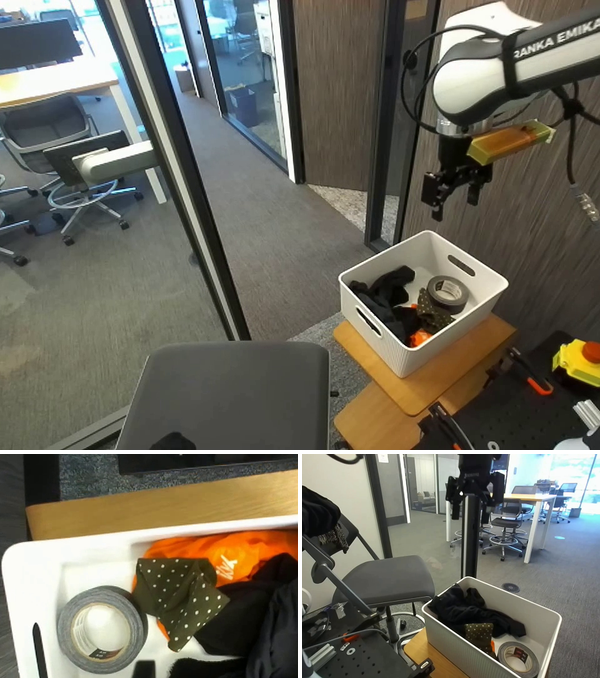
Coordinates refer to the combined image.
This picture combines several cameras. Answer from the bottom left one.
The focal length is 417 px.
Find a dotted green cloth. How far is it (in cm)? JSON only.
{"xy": [176, 593], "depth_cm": 55.1}
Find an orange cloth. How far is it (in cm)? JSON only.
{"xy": [245, 547], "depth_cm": 54.0}
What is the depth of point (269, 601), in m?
0.546
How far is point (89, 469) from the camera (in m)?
1.225
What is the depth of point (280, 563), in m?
0.546
